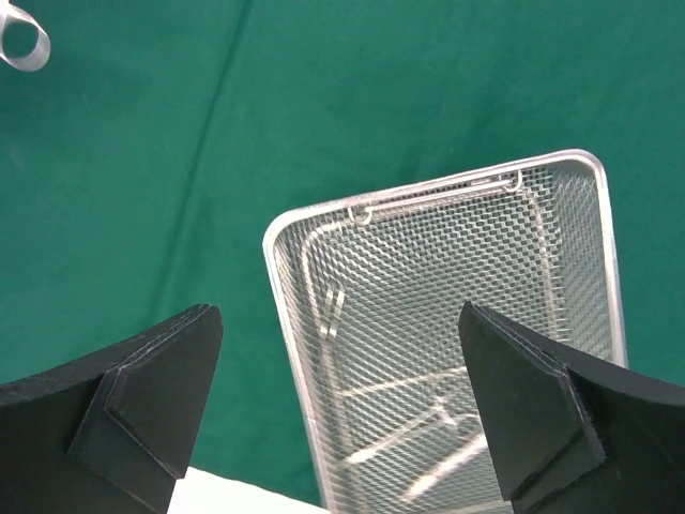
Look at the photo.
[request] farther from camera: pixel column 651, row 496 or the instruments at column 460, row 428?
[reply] instruments at column 460, row 428
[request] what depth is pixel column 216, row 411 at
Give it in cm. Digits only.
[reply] 39
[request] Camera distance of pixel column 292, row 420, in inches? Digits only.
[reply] 15
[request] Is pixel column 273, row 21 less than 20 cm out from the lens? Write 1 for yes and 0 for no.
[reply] 0
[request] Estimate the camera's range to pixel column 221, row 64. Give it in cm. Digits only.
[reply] 34
